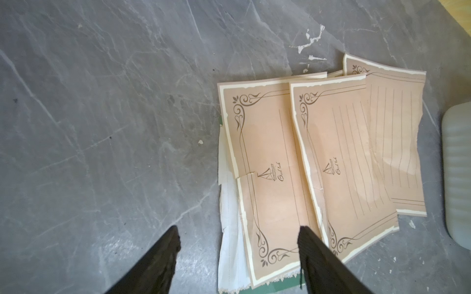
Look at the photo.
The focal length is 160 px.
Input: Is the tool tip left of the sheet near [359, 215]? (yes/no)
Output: yes
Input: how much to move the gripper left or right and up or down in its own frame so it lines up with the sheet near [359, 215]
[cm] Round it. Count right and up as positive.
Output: 14, -7
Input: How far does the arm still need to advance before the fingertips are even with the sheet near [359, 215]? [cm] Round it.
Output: 7
